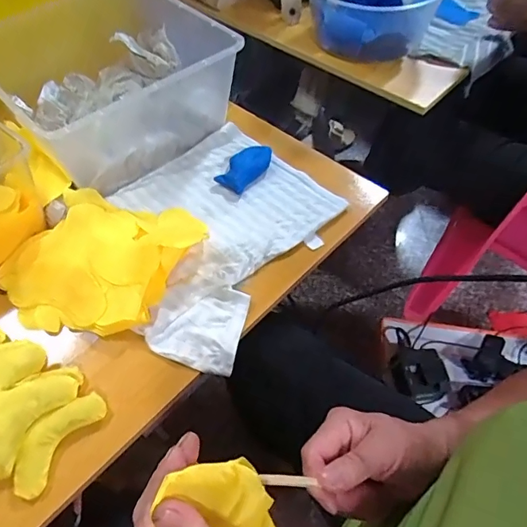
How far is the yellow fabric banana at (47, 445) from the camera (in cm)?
42.3
